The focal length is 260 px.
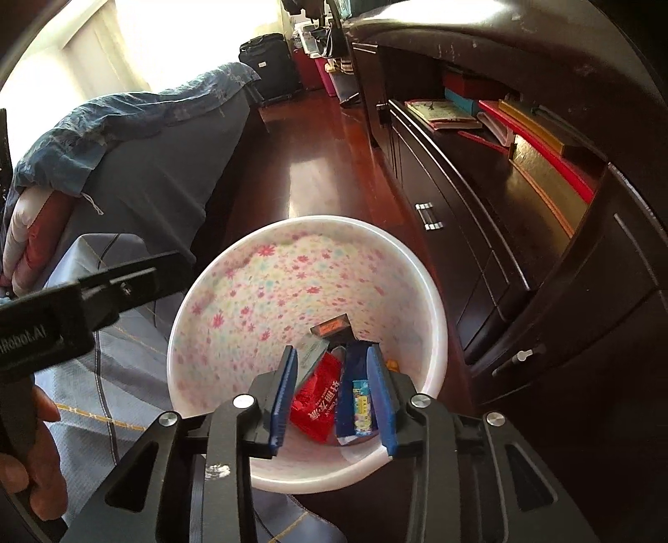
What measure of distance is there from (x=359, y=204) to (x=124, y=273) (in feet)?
2.896

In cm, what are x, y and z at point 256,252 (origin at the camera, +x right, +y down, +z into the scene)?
(-7.2, -3.4, 24.3)

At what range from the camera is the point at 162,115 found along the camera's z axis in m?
0.526

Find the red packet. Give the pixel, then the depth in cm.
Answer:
(317, 401), 31.5 cm

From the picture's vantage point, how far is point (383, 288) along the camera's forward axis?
252mm

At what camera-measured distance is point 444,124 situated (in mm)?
398

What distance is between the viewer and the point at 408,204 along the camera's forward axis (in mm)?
735

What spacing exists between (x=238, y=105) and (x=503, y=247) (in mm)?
1522

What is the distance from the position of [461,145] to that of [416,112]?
166mm

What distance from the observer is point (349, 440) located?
1.011 feet

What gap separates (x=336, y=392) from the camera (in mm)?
332

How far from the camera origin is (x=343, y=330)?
350 mm

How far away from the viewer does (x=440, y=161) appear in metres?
0.365

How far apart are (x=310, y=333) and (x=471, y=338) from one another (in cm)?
27.7

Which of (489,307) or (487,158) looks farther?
(487,158)

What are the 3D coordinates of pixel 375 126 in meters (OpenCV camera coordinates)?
(0.182, -0.635, 0.854)

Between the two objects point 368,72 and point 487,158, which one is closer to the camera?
point 487,158

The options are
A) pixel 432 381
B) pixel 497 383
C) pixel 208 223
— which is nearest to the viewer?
pixel 432 381
